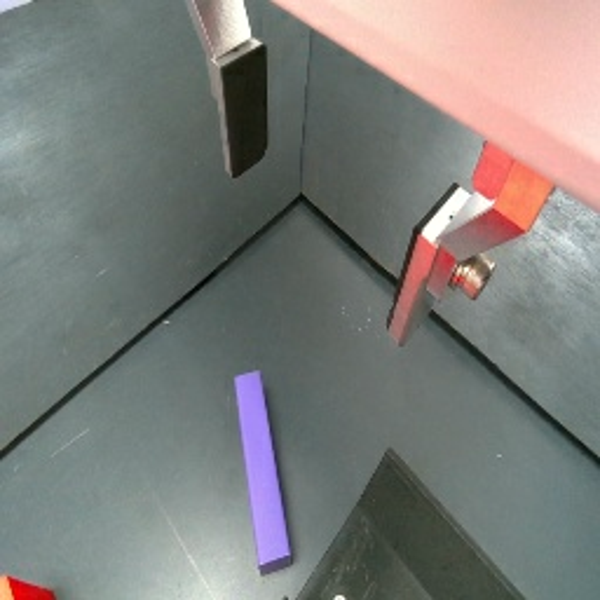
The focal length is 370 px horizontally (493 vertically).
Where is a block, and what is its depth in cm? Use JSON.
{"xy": [273, 542], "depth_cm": 22.6}
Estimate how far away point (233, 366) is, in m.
0.319
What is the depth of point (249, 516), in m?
0.263
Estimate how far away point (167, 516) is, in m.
0.262
